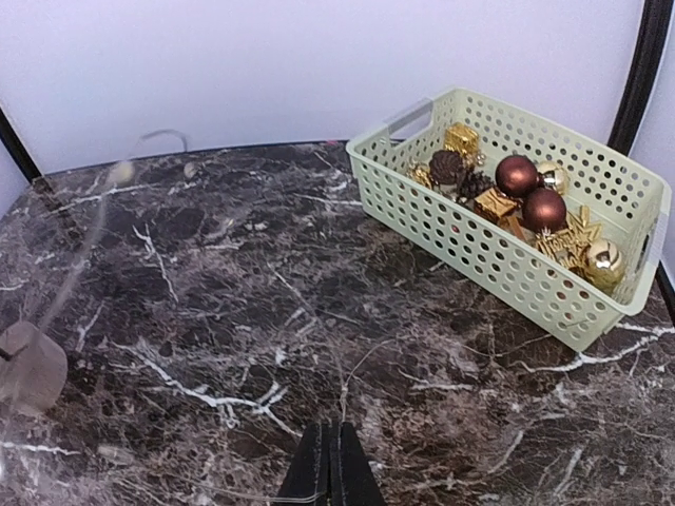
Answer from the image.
Q1. Estimate, in the real 3D scene, the distance from the small gold box seen at (x=462, y=138) to the basket seen at (x=475, y=242). Answer in millimetres. Reply in plain English.
A1. The distance from the small gold box seen at (x=462, y=138) to the basket seen at (x=475, y=242) is 198 millimeters.

Q2. Guess how far the basket seen at (x=475, y=242) is from the lens. Answer in millimetres. Reply in plain English.
A2. The distance from the camera to the basket seen at (x=475, y=242) is 280 millimeters.

Q3. How far apart, point to point, are the gold ball seen at (x=601, y=258) and the point at (x=451, y=22) (millimetres)? Reply in plain English.
A3. The segment joining the gold ball seen at (x=601, y=258) and the point at (x=451, y=22) has a length of 327 millimeters.

Q4. Estimate depth: the brown pine cone seen at (x=446, y=166). Answer in millimetres. Reply in plain English.
A4. The camera depth at the brown pine cone seen at (x=446, y=166) is 383 millimeters.

